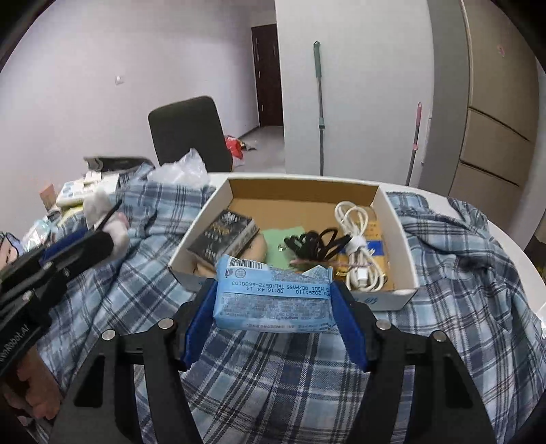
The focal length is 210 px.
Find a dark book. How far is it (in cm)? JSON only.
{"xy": [228, 235], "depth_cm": 20.7}
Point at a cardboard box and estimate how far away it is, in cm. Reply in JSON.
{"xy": [279, 202], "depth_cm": 32.6}
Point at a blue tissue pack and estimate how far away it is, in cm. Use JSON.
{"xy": [258, 296], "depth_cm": 10.5}
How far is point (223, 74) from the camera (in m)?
2.36
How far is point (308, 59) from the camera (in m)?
0.93
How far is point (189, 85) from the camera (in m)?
1.85
